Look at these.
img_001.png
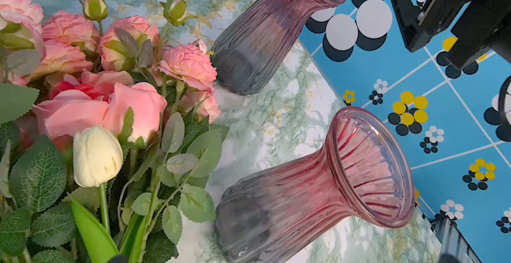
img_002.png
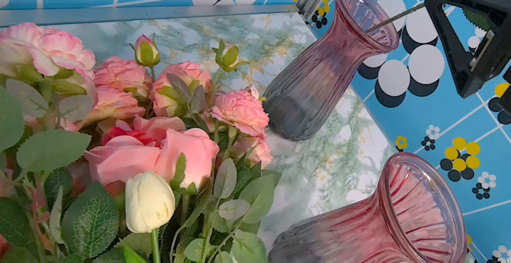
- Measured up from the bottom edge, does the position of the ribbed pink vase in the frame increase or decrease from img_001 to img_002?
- Decrease.
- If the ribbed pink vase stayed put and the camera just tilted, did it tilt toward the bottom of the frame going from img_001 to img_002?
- No.
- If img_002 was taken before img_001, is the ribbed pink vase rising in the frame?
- Yes.
